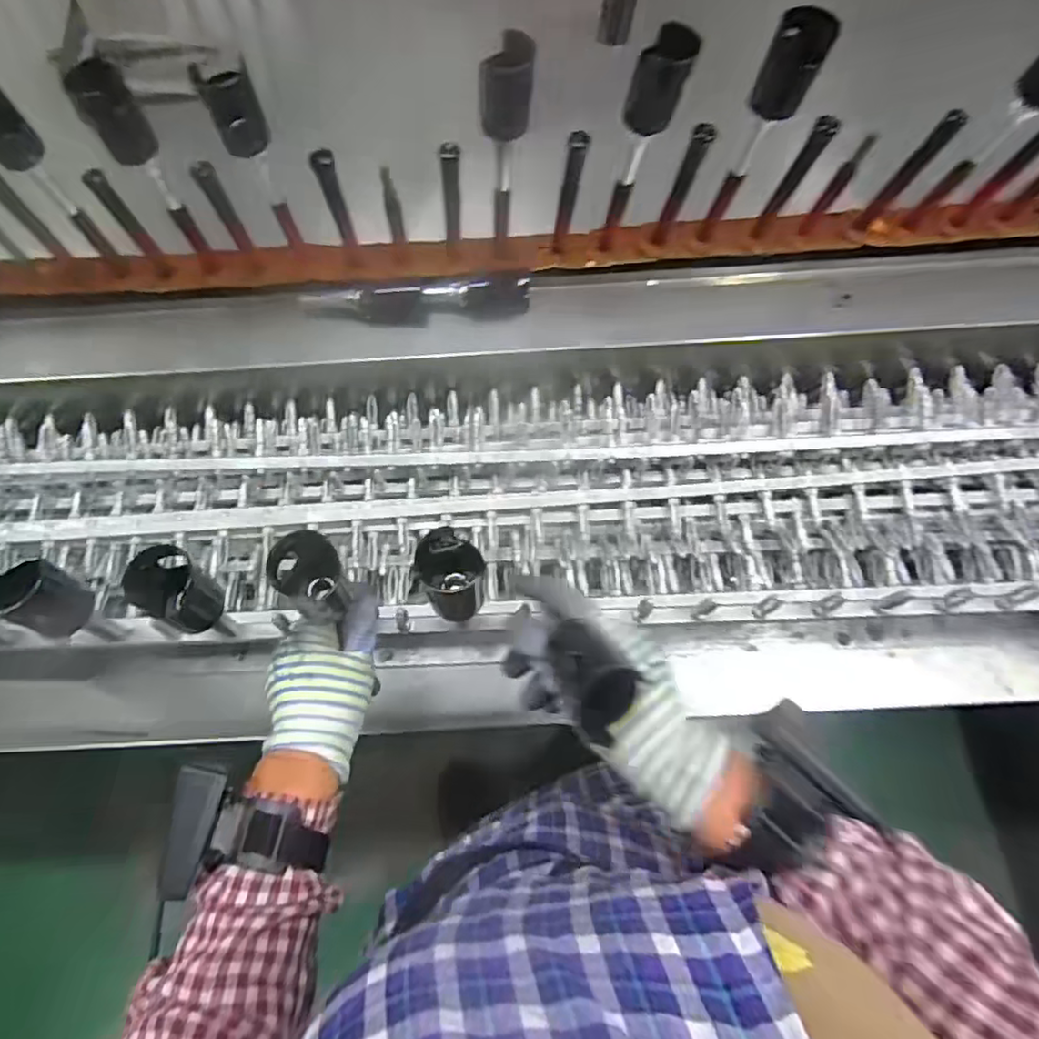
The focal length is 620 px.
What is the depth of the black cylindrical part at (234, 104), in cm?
49.7
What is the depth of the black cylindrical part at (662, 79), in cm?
47.9
